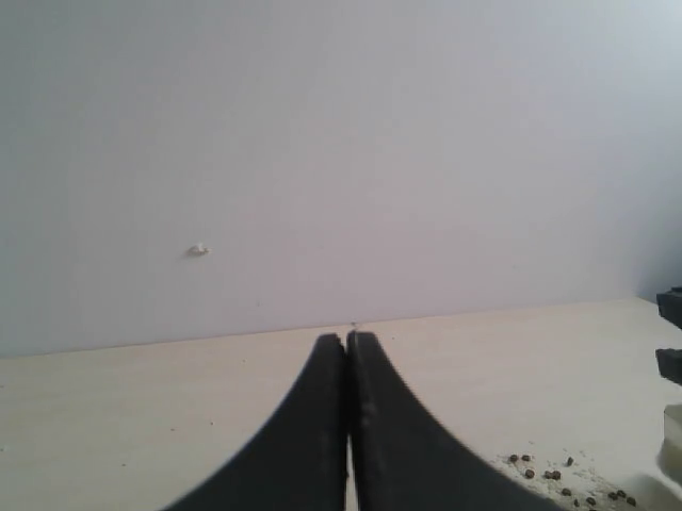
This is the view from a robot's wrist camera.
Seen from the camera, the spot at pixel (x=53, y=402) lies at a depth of 0.548 metres.
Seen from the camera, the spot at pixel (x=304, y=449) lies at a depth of 0.073 metres.
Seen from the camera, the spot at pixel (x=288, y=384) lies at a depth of 0.616 metres.
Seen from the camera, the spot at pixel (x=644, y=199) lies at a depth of 0.927 metres.
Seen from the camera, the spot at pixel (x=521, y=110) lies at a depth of 0.778 metres.
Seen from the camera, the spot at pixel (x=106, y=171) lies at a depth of 0.609 metres.
